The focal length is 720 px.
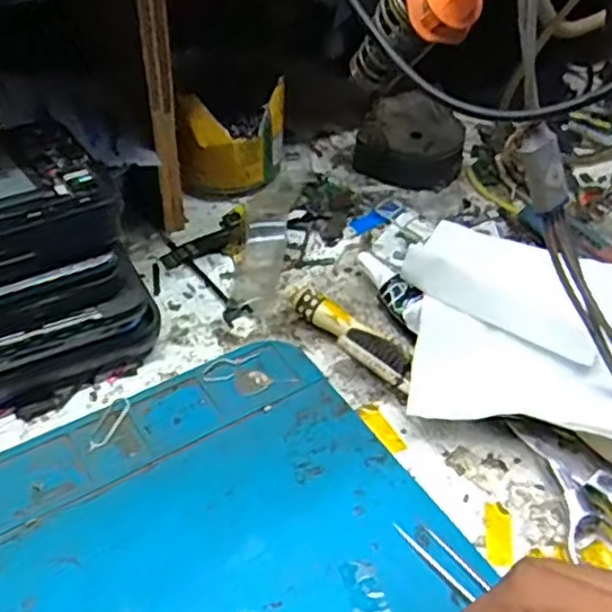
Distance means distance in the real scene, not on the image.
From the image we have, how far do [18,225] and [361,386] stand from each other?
15.1cm

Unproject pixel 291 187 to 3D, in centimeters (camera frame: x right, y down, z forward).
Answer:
(-0.8, -6.7, 41.0)

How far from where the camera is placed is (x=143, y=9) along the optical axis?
0.298 meters

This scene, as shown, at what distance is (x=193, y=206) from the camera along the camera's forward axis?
1.301 ft

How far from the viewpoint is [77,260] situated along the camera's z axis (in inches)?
10.49

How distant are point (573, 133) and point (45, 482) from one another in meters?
0.383

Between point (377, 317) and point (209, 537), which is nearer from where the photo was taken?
point (209, 537)

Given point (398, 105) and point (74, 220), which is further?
point (398, 105)

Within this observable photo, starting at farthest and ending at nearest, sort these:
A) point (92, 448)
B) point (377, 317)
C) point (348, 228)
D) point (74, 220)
point (348, 228) > point (377, 317) > point (92, 448) > point (74, 220)

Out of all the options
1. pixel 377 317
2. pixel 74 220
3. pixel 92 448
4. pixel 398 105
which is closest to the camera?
pixel 74 220

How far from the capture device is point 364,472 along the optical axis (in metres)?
0.279

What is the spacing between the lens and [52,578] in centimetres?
24.5

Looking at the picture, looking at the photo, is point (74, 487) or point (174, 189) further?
point (174, 189)

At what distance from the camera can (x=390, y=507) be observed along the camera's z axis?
26.9 centimetres

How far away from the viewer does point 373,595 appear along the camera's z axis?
0.800 ft

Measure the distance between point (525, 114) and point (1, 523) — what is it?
231 millimetres

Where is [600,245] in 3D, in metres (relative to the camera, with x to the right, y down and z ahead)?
(0.154, -0.032, 0.370)

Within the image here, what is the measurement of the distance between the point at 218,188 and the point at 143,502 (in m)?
0.186

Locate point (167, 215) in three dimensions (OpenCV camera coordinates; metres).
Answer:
(-0.071, -0.046, 0.371)

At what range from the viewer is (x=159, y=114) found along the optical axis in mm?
332

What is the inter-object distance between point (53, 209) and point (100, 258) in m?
0.031

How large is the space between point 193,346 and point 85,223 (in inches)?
3.39

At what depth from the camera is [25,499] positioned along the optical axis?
264 millimetres
